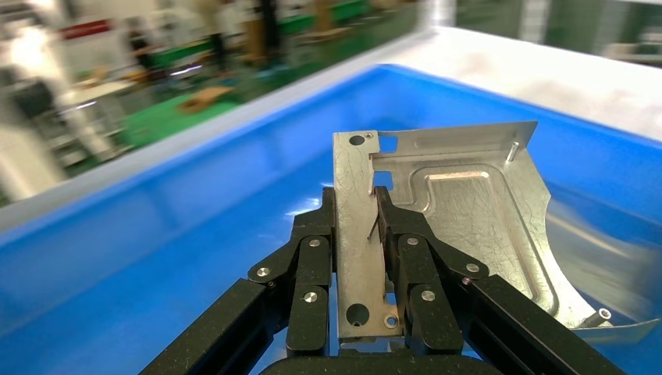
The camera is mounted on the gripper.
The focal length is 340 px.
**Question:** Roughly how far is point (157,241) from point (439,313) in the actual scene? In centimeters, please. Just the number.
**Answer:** 34.0

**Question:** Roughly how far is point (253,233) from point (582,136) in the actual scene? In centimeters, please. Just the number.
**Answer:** 33.9

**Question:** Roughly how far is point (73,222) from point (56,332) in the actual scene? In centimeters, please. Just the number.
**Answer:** 9.5

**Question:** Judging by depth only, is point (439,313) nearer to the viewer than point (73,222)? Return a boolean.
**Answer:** True

